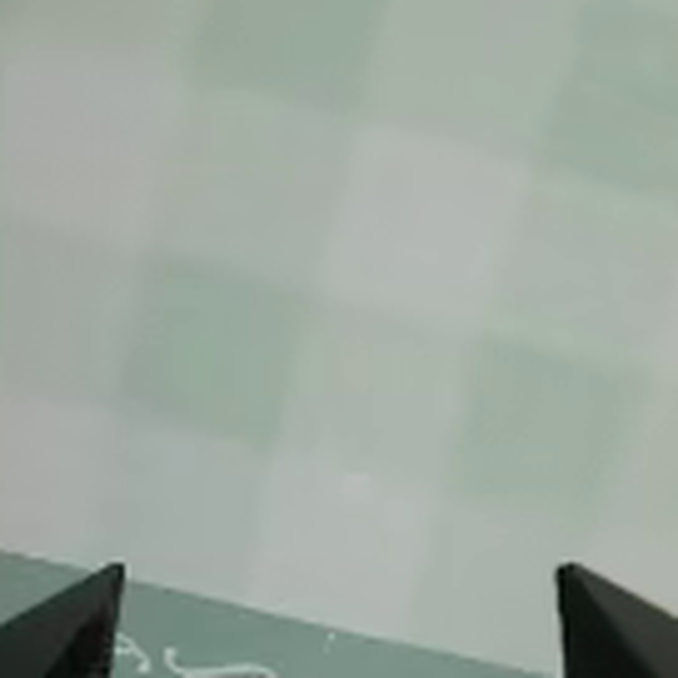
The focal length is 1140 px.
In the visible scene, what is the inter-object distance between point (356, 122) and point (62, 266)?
75mm

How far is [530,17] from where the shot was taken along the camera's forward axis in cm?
25.6

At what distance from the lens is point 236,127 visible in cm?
25.8

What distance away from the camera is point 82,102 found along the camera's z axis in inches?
10.08

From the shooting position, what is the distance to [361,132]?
0.26m

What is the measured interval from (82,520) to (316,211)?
0.09 metres

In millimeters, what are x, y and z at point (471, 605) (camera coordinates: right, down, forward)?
(32, 65, 276)

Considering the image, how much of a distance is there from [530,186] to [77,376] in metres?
0.11

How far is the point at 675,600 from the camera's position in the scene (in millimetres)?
277

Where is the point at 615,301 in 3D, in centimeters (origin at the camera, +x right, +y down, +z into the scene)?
(6.4, -0.9, 26.5)

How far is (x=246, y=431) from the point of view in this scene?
0.883ft

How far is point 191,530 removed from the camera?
0.27m

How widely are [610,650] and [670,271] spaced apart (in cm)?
12.0

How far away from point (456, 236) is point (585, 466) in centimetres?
6.3

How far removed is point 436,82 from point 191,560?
0.13 metres

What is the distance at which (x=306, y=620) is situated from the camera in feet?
0.91

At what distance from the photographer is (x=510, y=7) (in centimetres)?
25.5

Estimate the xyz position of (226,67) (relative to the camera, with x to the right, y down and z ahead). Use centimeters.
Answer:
(-2.5, -6.0, 25.5)
